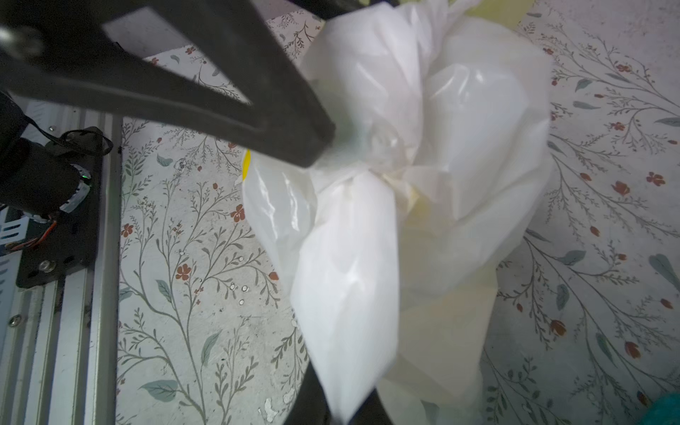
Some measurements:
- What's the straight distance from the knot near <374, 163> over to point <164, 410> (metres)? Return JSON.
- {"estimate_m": 0.264}
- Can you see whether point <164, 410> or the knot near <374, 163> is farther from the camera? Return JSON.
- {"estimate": "point <164, 410>"}
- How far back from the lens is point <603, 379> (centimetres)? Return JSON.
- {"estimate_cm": 18.8}
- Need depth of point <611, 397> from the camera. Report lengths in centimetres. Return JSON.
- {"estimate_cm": 18.3}
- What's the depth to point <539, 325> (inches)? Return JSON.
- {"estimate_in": 8.1}
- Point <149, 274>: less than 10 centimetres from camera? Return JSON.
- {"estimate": false}
